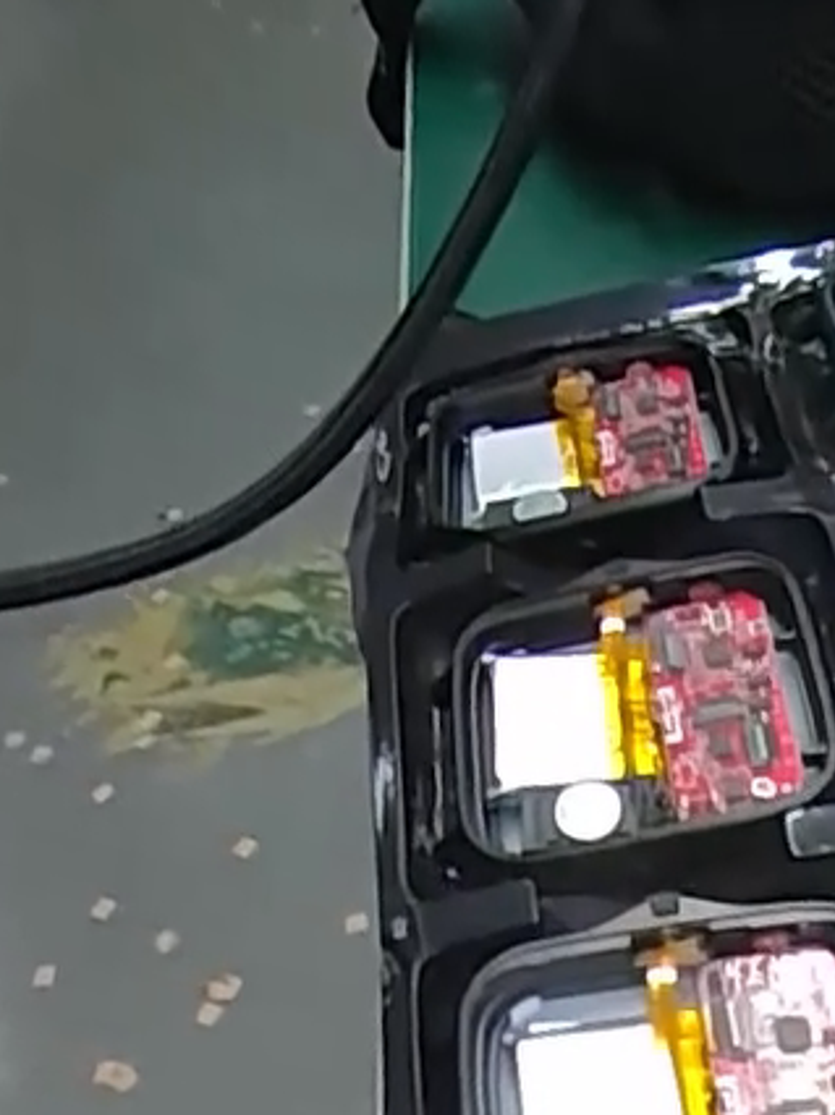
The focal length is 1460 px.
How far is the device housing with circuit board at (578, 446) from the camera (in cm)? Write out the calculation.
Edges: (426, 477), (727, 408)
Actual span ≈ 4.2 cm
Apparent span = sqrt((727 - 426)^2 + (477 - 408)^2) = 309 px
Distance = focal length * actual span / apparent span = 1460 * 4.2 / 309 = 19.8 cm
